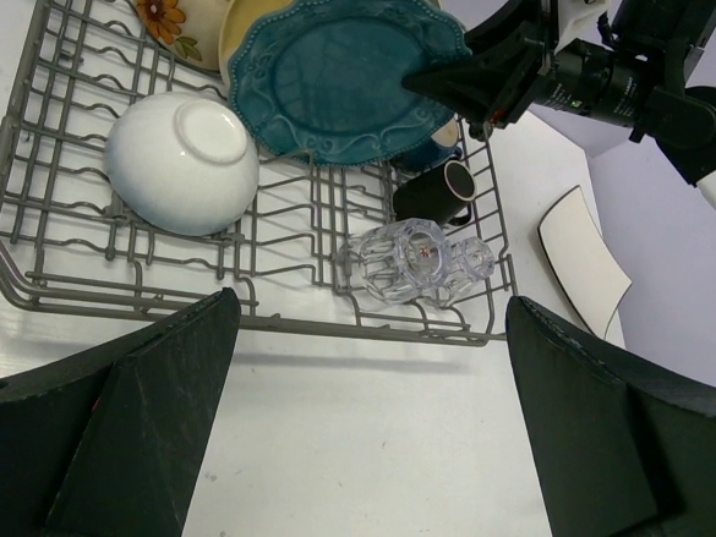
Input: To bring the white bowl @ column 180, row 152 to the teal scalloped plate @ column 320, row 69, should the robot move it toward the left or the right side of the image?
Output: Right.
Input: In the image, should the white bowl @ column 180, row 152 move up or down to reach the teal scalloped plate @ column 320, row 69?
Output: Up.
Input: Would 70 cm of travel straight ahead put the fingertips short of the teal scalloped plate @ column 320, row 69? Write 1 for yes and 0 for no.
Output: 0
